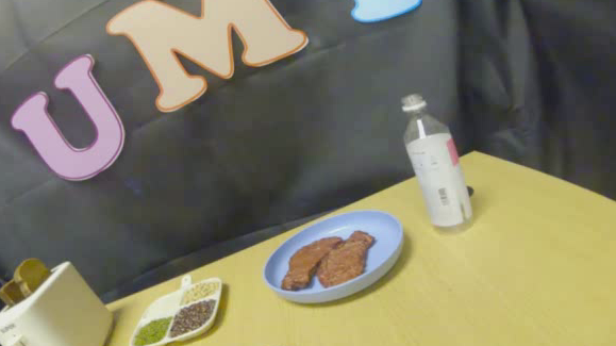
Between the point at (x=409, y=171) and the point at (x=542, y=283), which is at greater depth?
=> the point at (x=409, y=171)
If I'm looking through this camera, how far away is the point at (x=490, y=332)?
=> 24.2 cm
At what distance from the camera does the point at (x=413, y=135) appear?
=> 40.5 cm
The point at (x=96, y=176) to the point at (x=186, y=213), how far?
=> 24.9 cm
Where along the depth axis is the point at (x=288, y=180), counting from the camera?
=> 74.8 cm
Please tell me the depth of the point at (x=96, y=176) as seen from the camera.
=> 72.4 cm
